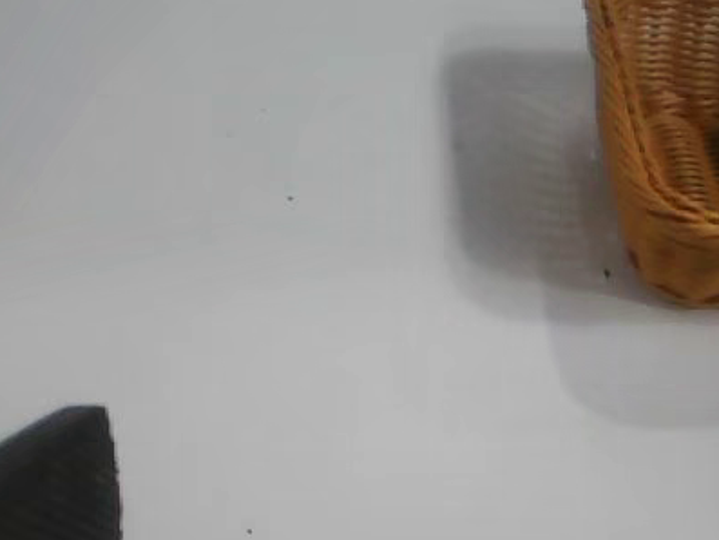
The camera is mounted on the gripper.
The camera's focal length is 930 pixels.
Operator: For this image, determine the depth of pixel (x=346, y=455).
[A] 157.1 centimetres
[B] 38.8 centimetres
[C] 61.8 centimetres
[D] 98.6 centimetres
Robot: B
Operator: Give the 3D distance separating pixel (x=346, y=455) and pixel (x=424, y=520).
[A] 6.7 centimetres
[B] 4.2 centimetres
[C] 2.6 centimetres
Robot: B
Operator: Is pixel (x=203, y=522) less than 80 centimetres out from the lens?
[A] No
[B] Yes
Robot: B
